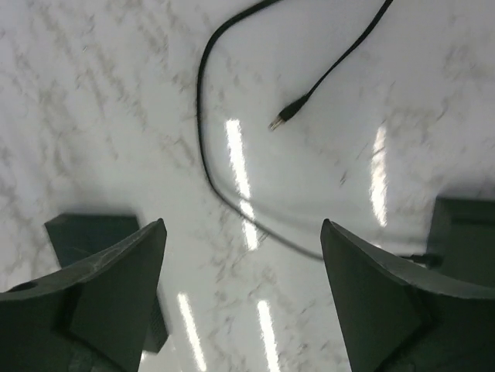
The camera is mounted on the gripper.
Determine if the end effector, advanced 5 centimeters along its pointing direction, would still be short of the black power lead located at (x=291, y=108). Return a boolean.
true
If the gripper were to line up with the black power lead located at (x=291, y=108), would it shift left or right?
Right.
